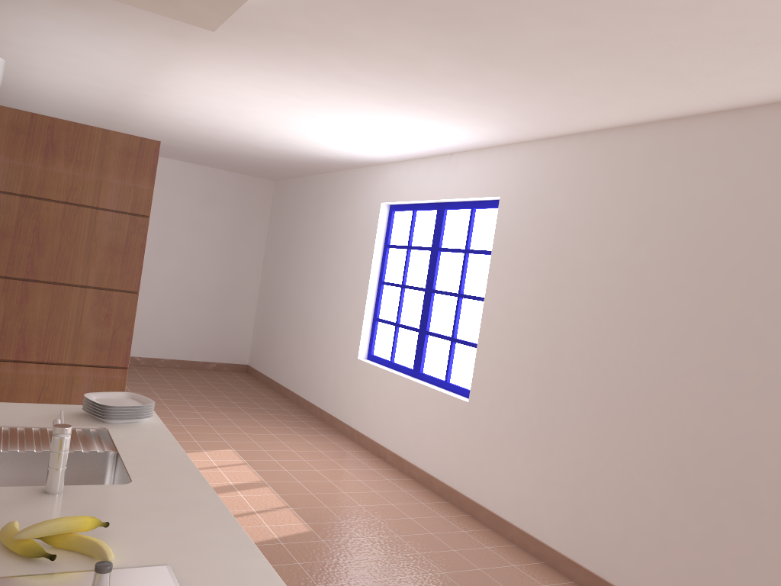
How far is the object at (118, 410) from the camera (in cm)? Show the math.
Endpoints: (82, 408), (153, 412)
Physical size: about 26.7 cm
Apparent size = sqrt((153 - 82)^2 + (412 - 408)^2) = 71 px
Focal length: about 680 px
Distance from the camera = focal length * physical size / apparent size = 680 * 26.7 / 71 = 255.7 cm
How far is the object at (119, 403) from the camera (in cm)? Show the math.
Endpoints: (83, 402), (154, 403)
Physical size: about 26.9 cm
Apparent size = sqrt((154 - 83)^2 + (403 - 402)^2) = 71 px
Distance from the camera = focal length * physical size / apparent size = 680 * 26.9 / 71 = 257.6 cm
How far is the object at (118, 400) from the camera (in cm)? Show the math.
Endpoints: (83, 400), (154, 401)
Physical size: about 26.5 cm
Apparent size = sqrt((154 - 83)^2 + (401 - 400)^2) = 71 px
Distance from the camera = focal length * physical size / apparent size = 680 * 26.5 / 71 = 253.8 cm
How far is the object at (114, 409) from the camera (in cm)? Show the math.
Endpoints: (83, 406), (153, 410)
Physical size: about 26.7 cm
Apparent size = sqrt((153 - 83)^2 + (410 - 406)^2) = 70 px
Distance from the camera = focal length * physical size / apparent size = 680 * 26.7 / 70 = 259.4 cm
